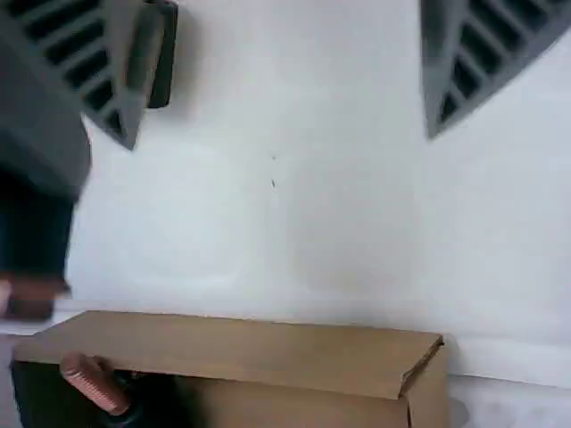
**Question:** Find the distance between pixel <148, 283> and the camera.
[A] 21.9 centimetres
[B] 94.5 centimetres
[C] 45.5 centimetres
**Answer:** [A] 21.9 centimetres

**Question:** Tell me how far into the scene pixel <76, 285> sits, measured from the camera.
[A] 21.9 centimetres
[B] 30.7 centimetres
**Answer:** [A] 21.9 centimetres

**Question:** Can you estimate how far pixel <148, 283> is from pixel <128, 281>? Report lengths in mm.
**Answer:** 11 millimetres

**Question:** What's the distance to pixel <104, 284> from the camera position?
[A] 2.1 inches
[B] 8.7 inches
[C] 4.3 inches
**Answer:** [B] 8.7 inches

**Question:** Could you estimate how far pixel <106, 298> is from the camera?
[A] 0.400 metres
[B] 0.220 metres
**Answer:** [B] 0.220 metres

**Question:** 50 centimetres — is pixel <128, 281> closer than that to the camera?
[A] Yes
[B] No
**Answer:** [A] Yes

